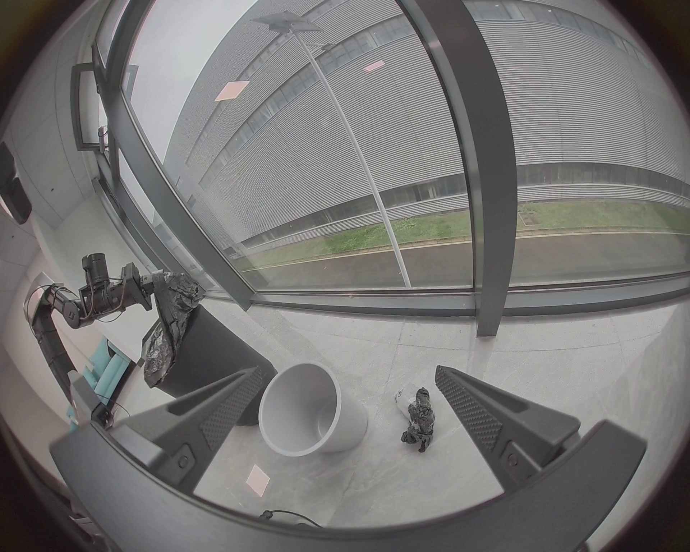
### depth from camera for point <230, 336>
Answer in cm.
58.7 cm.

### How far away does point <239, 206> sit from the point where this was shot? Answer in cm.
75.4 cm.

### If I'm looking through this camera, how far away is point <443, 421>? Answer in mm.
386 mm.

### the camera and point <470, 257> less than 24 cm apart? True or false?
False.

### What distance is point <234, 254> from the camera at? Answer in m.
1.076 m.

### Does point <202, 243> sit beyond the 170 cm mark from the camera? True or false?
False.

